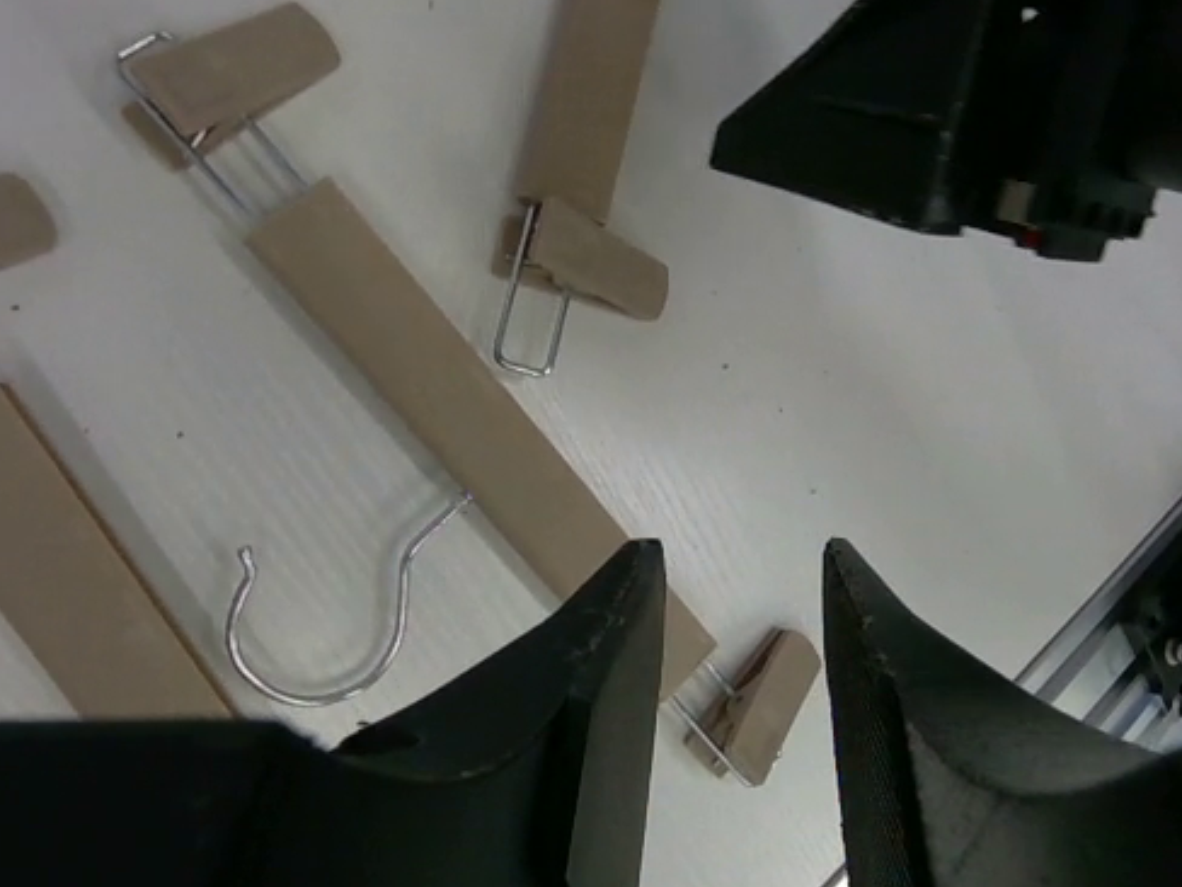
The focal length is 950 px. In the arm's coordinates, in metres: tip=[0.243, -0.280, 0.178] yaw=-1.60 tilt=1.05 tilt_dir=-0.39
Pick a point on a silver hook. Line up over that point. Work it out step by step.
Silver hook: at (412, 548)
Where the gripper would land: (465, 543)
Gap right in the image ≈ -0.016 m
Gap up in the image ≈ -0.001 m
Image right, in the arm's axes = (cos(yaw), sin(yaw)) = (cos(-1.60), sin(-1.60)) = (-0.029, -1.000)
Image up, in the arm's axes = (-sin(yaw), cos(yaw)) = (1.000, -0.029)
Move = gap right * image right + gap up * image up = -0.016 * (-0.029, -1.000) + (-0.001) * (1.000, -0.029) = (-0.001, 0.016) m
Target = tip + move = (0.243, -0.280) + (-0.001, 0.016) = (0.242, -0.264) m
Distance to move = sqrt((-0.001)^2 + 0.016^2) = 0.016 m
Already lined up (within 0.02 m)? 0.016 < 0.02, so yes
